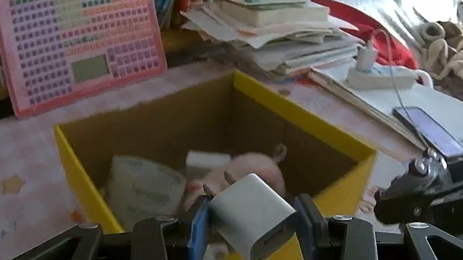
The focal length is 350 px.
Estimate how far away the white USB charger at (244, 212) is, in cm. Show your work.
Real size ≈ 3.1 cm
Edges: (222, 192), (282, 246)
Apparent size = √((282 − 222)² + (246 − 192)²) = 81 px
Depth = focal length × real size / apparent size = 350 × 3.1 / 81 = 13.4 cm
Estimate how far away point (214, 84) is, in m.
0.43
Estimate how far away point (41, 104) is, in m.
0.53
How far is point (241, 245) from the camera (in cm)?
12.4
